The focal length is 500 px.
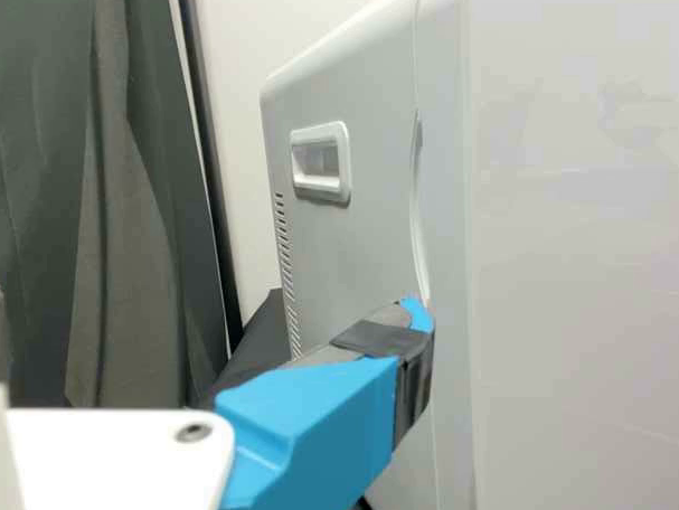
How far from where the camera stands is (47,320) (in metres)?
0.892

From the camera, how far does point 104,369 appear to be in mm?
911

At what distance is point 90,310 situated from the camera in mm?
877

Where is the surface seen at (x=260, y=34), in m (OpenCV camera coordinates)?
(-0.136, -0.380, 0.869)

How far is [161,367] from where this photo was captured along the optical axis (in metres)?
0.927

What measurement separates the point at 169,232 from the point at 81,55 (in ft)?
1.050

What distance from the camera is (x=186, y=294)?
0.939m

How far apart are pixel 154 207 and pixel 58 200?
15.4 centimetres

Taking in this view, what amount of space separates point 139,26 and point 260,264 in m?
0.457

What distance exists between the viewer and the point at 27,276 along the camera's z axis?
34.09 inches

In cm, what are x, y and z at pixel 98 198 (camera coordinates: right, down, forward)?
(-40.8, -9.6, 86.1)

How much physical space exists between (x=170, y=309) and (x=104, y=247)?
15.3 cm

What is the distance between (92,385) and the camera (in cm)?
89.8

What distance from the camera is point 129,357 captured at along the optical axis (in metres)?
0.914

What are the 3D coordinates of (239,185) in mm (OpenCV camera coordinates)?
(-193, -136, 972)

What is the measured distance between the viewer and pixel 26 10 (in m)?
0.806

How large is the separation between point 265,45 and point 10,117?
0.434m

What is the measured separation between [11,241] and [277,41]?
1.818ft
